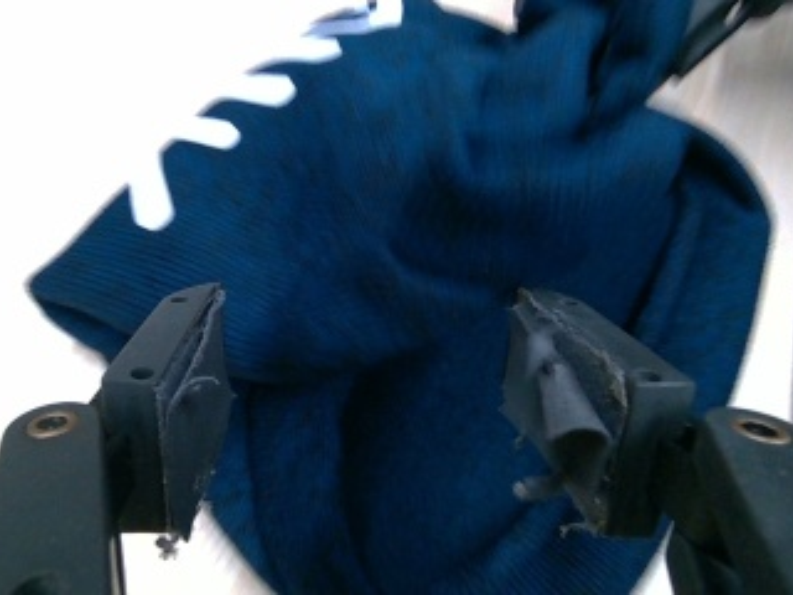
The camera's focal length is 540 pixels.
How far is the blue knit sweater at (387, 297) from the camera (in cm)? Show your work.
True size ≈ 23.8 cm
Edges: (35, 297), (754, 297)
Size in pixels = 754 - 35 = 719 px
Distance = focal length * true size / size in pixels = 540 * 23.8 / 719 = 17.9 cm
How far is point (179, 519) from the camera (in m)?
0.079
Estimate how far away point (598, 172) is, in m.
0.160
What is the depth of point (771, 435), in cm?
6.4
